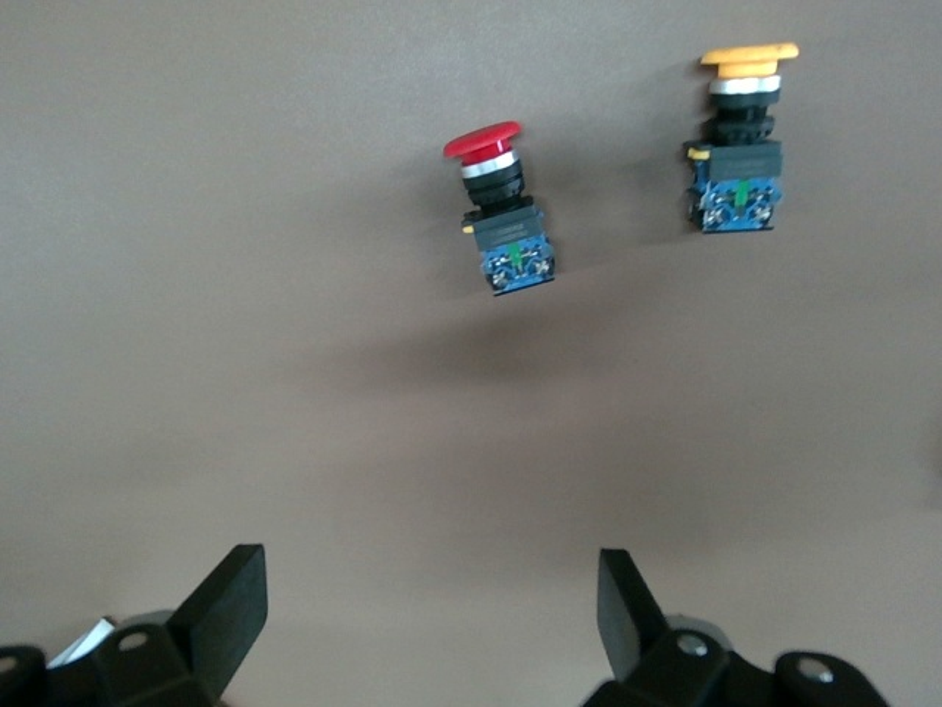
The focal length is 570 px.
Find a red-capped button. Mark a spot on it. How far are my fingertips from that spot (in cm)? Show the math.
Where the fingertips would meet: at (437, 563), depth ≈ 16.4 cm
Red-capped button: at (486, 143), depth ≈ 25.7 cm
Forward = object depth - fingertip depth = 25.7 - 16.4 = 9.3 cm
Right of the fingertips ≈ 1.6 cm
Down from the fingertips ≈ -15.6 cm
Total distance = sqrt(forward^2 + right^2 + down^2) = sqrt(9.3^2 + 1.6^2 + (-15.6)^2) = 18.2 cm
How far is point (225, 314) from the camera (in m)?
0.336
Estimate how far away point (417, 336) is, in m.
0.332
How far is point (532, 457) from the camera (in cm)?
35.9
